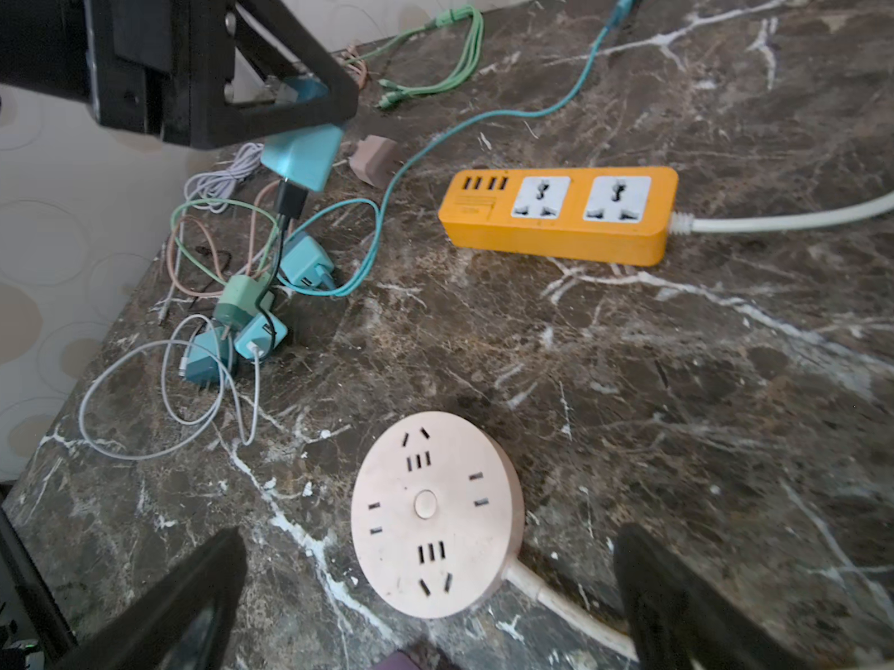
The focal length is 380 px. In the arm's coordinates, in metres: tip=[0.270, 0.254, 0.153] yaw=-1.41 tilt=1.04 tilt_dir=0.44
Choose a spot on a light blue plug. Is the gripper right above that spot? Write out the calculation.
Light blue plug: at (305, 261)
Going straight down, the gripper lands at: (536, 548)
Offset right in the image ≈ -0.176 m
Offset up in the image ≈ 0.226 m
Image right, in the arm's axes = (cos(yaw), sin(yaw)) = (cos(-1.41), sin(-1.41)) = (0.160, -0.987)
Image up, in the arm's axes = (-sin(yaw), cos(yaw)) = (0.987, 0.160)
Move = offset right · image right + offset up · image up = -0.176 · (0.160, -0.987) + 0.226 · (0.987, 0.160) = (0.195, 0.210) m
Goal = tip + move = (0.270, 0.254) + (0.195, 0.210) = (0.465, 0.464) m
Distance to move = √(0.195² + 0.210²) = 0.287 m
Lined up (within 0.02 m)? 0.287 ≥ 0.02, so no
